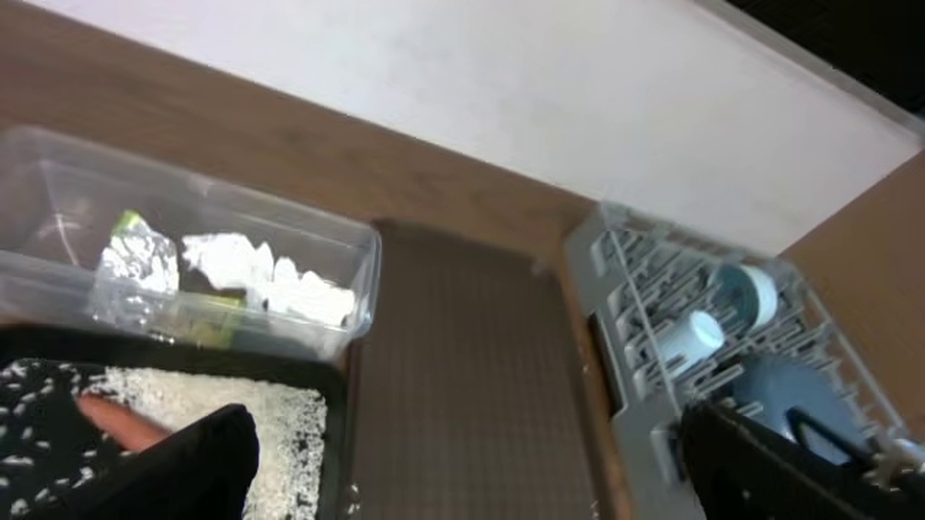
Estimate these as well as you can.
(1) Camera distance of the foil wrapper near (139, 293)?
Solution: 35.3 cm
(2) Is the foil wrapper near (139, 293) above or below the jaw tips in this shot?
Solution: above
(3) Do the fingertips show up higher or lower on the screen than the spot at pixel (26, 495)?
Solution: higher
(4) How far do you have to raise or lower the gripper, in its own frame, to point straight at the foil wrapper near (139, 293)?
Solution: 10.6 cm down
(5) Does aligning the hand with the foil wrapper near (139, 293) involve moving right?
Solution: no
